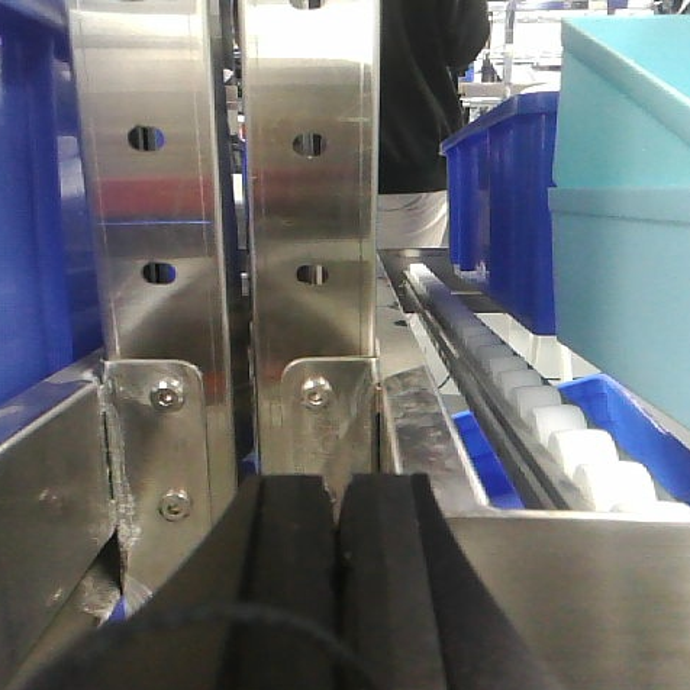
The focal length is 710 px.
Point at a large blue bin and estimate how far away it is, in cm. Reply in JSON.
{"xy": [512, 247], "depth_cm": 56.4}
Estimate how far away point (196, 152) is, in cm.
25.4
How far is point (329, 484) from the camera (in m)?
0.29
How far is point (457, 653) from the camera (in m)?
0.07
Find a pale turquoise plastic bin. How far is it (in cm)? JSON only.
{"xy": [680, 281], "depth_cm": 28.9}
